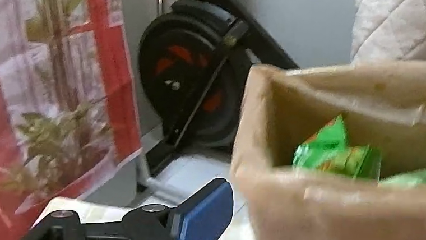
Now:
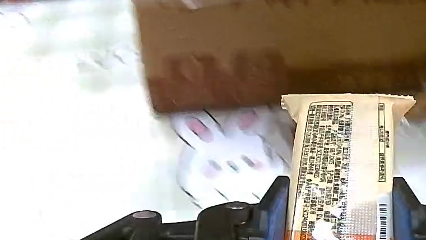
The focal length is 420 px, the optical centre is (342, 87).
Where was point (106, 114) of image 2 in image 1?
out of view
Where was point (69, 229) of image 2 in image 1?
out of view
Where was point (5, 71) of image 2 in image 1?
out of view
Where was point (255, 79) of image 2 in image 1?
out of view
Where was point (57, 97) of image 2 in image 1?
out of view
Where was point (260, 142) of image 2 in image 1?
out of view
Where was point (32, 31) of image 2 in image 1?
out of view
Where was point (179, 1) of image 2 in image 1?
out of view
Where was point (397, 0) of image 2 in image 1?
out of view
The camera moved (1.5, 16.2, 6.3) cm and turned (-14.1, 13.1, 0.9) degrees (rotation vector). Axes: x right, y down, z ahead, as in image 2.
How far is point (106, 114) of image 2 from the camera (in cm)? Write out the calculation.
Match in image 1: out of view, so can't triangulate
Estimated depth ≈ 26.7 cm
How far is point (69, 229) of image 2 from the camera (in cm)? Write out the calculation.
Match in image 1: out of view, so can't triangulate
Estimated depth ≈ 19.2 cm
